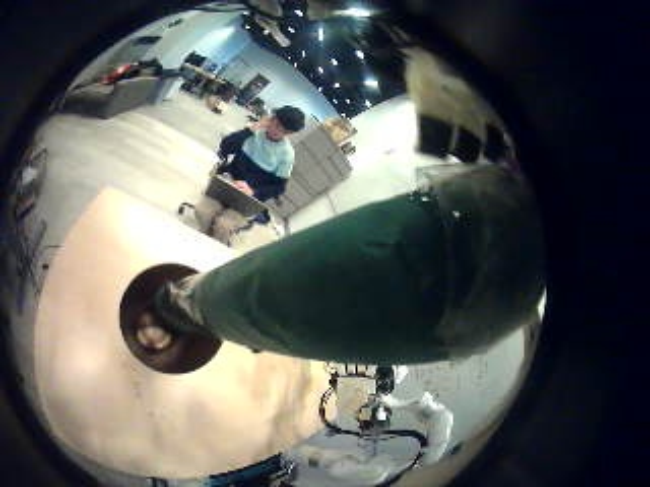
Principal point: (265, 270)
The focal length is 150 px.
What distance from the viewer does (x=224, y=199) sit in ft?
2.598

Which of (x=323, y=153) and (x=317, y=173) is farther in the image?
(x=317, y=173)

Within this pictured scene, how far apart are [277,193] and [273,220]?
1264mm

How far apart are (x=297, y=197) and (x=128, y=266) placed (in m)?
2.322

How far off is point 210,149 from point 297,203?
172.7cm

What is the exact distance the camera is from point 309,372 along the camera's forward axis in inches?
24.07

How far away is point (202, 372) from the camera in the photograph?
325 millimetres

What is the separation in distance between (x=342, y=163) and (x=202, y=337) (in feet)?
7.622

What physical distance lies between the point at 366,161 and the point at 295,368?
2.520m

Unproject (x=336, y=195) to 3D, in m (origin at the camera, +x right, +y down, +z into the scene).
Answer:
(0.926, -1.015, 1.839)

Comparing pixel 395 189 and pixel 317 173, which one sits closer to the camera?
pixel 395 189

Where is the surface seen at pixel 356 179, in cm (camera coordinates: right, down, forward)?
(116.8, -120.3, 164.7)

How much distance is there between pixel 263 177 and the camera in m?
0.987

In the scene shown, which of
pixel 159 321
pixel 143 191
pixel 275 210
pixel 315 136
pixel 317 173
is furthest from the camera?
pixel 275 210

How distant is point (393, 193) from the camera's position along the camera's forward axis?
1206 mm

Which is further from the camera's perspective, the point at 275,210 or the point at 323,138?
the point at 275,210

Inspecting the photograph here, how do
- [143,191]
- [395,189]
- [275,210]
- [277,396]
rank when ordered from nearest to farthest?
[277,396]
[143,191]
[395,189]
[275,210]

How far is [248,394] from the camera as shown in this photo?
1.246 feet

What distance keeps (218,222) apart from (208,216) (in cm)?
6.7

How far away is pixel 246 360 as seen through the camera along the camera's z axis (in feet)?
1.410

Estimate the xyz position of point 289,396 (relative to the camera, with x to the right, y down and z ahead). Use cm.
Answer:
(8.2, 49.0, 47.5)

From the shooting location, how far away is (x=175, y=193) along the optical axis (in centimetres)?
127.8

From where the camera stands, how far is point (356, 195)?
1.582 metres
